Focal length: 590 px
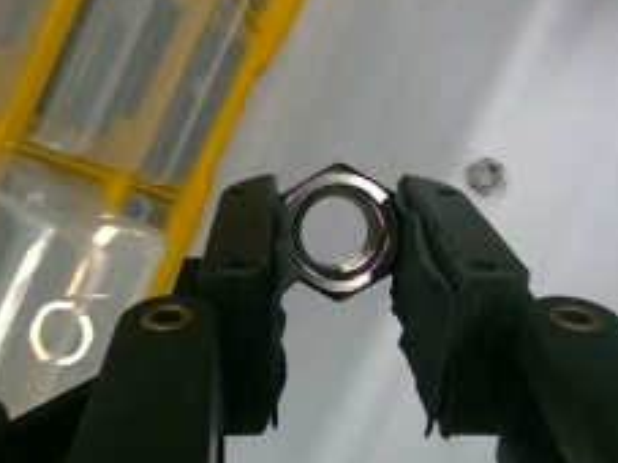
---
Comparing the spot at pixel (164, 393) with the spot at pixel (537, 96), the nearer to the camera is the spot at pixel (164, 393).
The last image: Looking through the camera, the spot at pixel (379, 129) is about 39.5cm away.
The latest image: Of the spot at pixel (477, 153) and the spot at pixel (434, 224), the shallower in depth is the spot at pixel (434, 224).
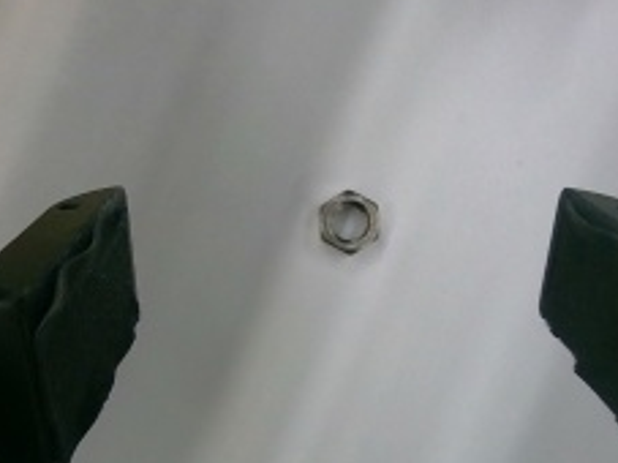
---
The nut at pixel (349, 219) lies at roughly 22.0cm from the camera.
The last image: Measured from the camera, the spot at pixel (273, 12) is 22.5cm away.
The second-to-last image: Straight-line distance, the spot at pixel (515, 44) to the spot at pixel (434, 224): 33.4cm.
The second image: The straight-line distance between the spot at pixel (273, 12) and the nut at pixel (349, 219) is 8.4cm.
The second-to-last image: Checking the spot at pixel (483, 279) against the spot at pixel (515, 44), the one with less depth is the spot at pixel (483, 279).
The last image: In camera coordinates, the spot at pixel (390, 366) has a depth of 21.8cm.
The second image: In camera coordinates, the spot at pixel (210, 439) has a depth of 21.7cm.
